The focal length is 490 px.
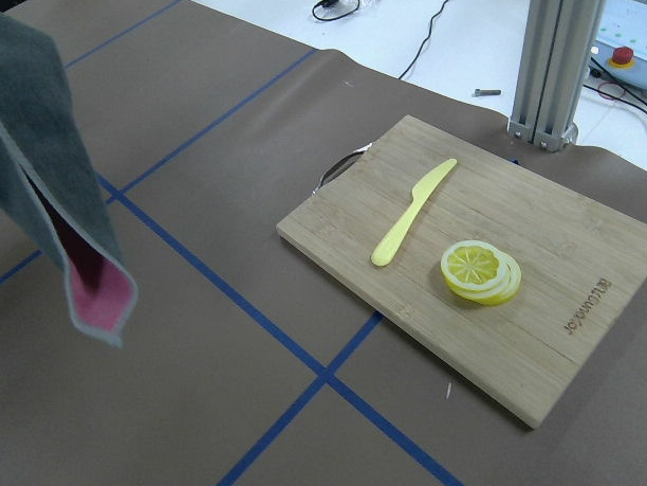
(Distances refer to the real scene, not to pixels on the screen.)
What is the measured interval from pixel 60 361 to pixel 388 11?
922mm

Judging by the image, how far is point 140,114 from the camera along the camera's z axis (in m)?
0.772

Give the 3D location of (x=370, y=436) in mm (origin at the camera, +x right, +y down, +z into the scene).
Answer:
(40, 165, 418)

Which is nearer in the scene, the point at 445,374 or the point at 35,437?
the point at 445,374

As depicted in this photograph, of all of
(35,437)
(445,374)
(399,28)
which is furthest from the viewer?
(399,28)

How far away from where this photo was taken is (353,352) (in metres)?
0.467

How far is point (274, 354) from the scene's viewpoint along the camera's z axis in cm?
48.0

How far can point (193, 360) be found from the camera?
0.490 m

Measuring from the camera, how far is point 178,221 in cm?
61.2

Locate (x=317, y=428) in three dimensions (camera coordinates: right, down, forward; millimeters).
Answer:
(-5, 162, 429)

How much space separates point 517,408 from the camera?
1.308ft

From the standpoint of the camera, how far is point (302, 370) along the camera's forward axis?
465 millimetres

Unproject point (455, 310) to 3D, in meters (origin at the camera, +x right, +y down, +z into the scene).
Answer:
(0.123, 0.063, 0.457)

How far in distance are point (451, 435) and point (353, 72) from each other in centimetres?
54.1

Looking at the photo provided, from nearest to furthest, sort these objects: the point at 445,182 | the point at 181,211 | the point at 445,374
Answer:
1. the point at 445,374
2. the point at 445,182
3. the point at 181,211

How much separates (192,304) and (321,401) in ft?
0.603

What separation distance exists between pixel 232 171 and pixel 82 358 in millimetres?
290

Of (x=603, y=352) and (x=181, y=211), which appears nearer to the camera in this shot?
(x=603, y=352)

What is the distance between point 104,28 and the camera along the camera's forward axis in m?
0.986

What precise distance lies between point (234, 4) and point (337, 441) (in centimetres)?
110.0

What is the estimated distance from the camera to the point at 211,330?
0.508m

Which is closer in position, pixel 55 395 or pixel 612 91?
pixel 55 395

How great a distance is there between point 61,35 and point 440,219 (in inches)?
35.83
